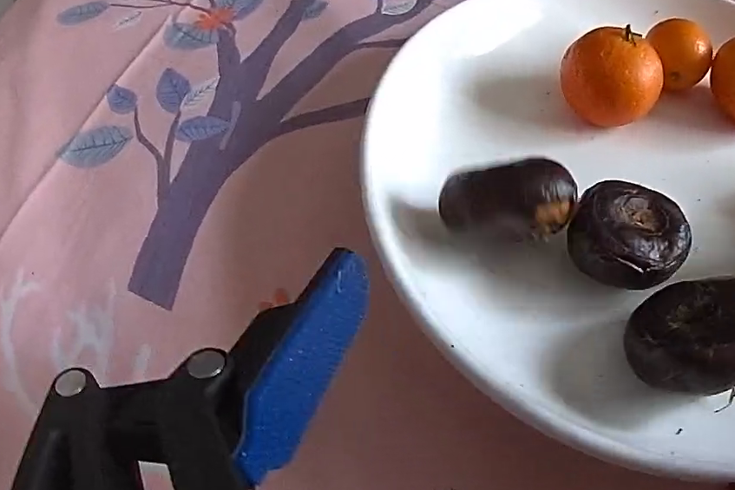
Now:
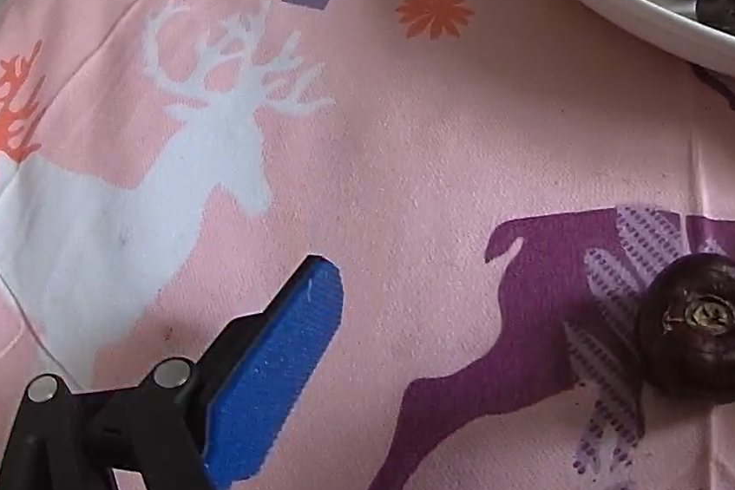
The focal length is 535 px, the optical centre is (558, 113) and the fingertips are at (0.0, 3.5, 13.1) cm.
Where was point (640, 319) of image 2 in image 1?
out of view
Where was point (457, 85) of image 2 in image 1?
[328, 467]
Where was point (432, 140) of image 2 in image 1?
out of view
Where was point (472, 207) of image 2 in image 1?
out of view
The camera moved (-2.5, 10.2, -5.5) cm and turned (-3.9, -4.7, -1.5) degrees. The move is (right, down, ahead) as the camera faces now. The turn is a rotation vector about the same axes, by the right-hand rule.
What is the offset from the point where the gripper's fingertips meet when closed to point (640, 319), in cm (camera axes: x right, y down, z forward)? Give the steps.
Match in image 1: out of view, so can't triangulate
Depth by eye: about 12.8 cm
Right of the camera: about 2.1 cm
Down from the camera: about 5.3 cm
From the fingertips = (right, down, depth) - fingertips = (2.1, 5.3, 12.8) - (0.0, 3.5, 13.1) = (2.1, 1.8, -0.3) cm
If I closed now, would that point be between the fingertips? maybe
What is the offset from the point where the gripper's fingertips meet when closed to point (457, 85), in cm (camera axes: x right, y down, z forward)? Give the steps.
Match in image 1: (328, 467)
Lens distortion: too large to triangulate
Depth by eye: about 19.2 cm
Right of the camera = (x - centre x) * depth / focal length = (457 - 558) * 19.2 / 535 = -3.6 cm
Down from the camera = (y - centre y) * depth / focal length = (85 - 113) * 19.2 / 535 = -1.0 cm
From the fingertips = (right, down, depth) - fingertips = (-3.6, -1.0, 19.2) - (0.0, 3.5, 13.1) = (-3.6, -4.5, 6.1) cm
If I closed now, would that point be between the fingertips? no
